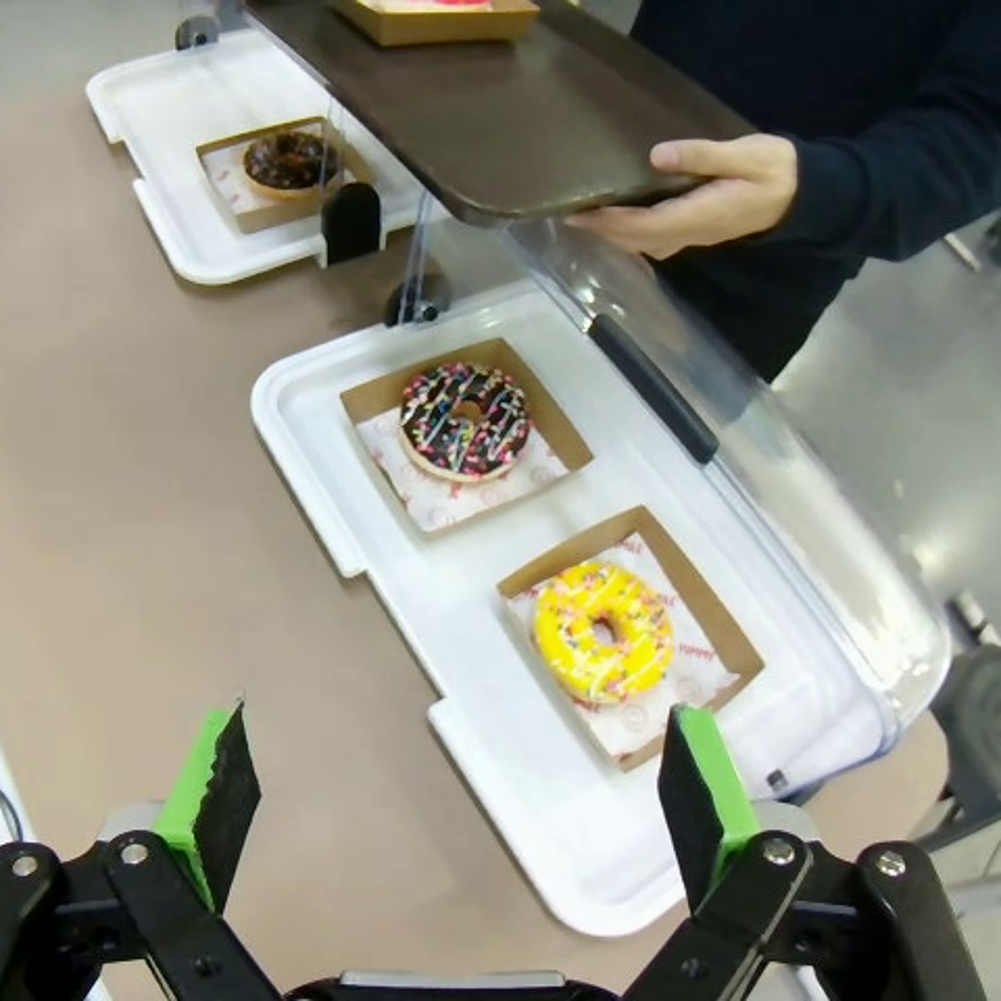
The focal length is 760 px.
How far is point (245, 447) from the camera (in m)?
0.54
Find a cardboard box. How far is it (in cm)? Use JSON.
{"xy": [728, 645], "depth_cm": 48.1}
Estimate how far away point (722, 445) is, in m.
0.34
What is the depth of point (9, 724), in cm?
41.8
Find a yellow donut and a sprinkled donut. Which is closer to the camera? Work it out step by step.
Yellow donut: pixel (591, 595), depth ≈ 46.7 cm
Sprinkled donut: pixel (466, 426), depth ≈ 52.5 cm
Comparison: 46.7 < 52.5
Closer to the camera: yellow donut
